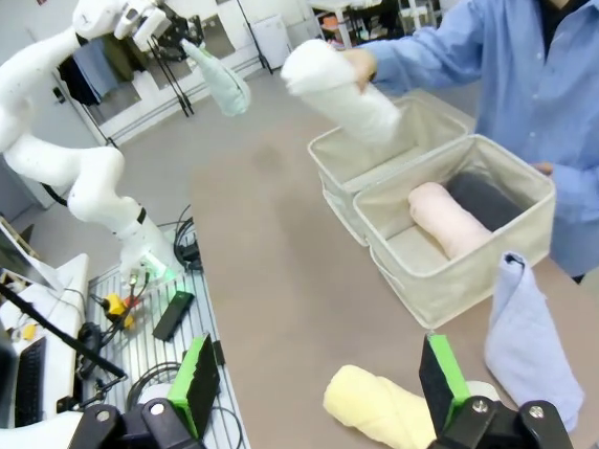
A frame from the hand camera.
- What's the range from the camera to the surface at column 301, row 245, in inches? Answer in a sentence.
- The surface at column 301, row 245 appears at a camera distance of 31.4 in.
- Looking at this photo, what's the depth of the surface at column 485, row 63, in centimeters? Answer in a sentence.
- Along the camera's viewing axis, the surface at column 485, row 63 is 62.1 cm out.
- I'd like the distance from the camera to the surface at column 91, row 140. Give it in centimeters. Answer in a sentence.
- Looking through the camera, the surface at column 91, row 140 is about 392.0 cm away.
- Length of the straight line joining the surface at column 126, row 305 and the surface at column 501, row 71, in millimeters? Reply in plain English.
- Straight-line distance, the surface at column 126, row 305 to the surface at column 501, row 71: 1087 mm.
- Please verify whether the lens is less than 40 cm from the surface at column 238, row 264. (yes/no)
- No
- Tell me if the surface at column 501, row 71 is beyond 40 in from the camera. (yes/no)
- No
